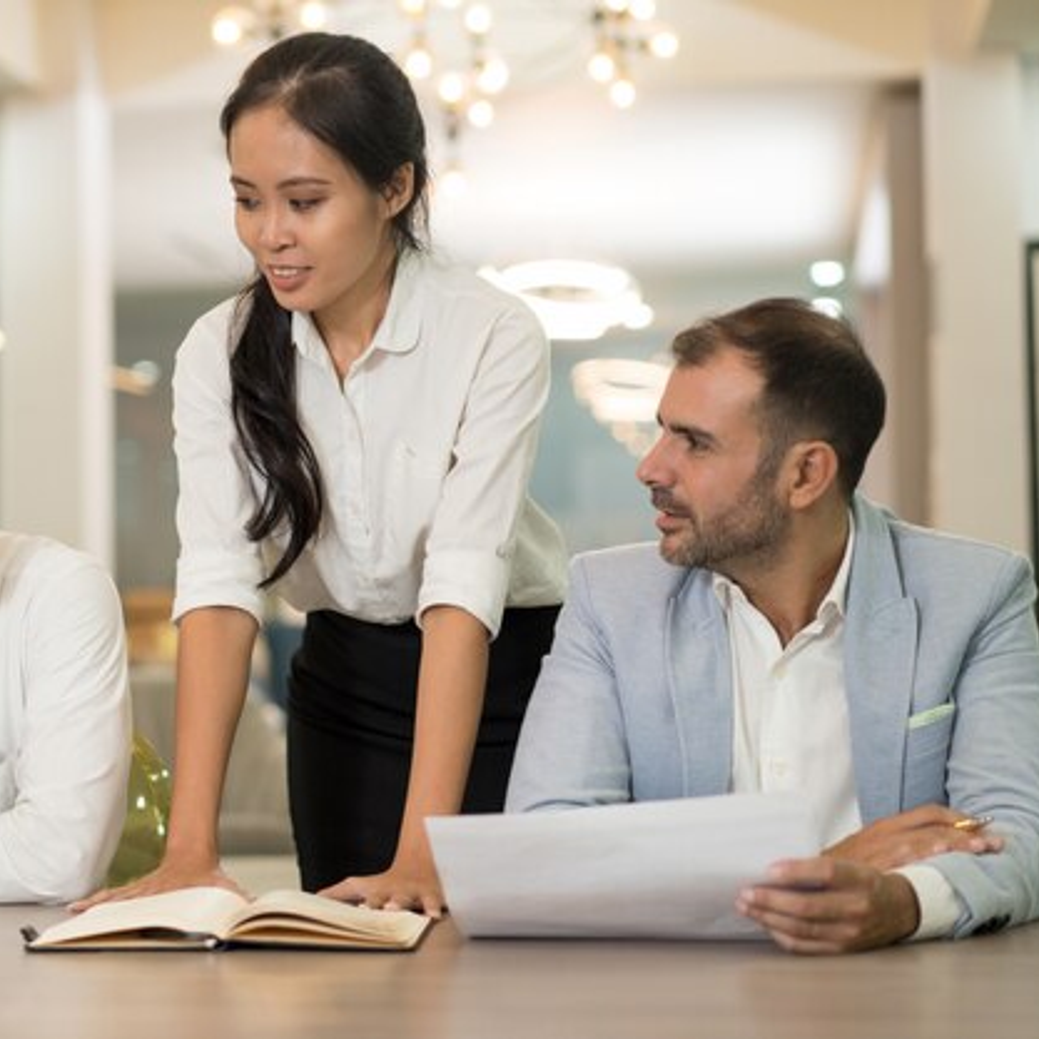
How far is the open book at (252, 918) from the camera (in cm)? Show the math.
Opposite edges: (26, 928), (428, 928)
Real size: about 34.4 cm
Apparent size = 428 - 26 = 402 px
Focal length: about 2080 px
Depth = focal length * real size / apparent size = 2080 * 34.4 / 402 = 178.0 cm
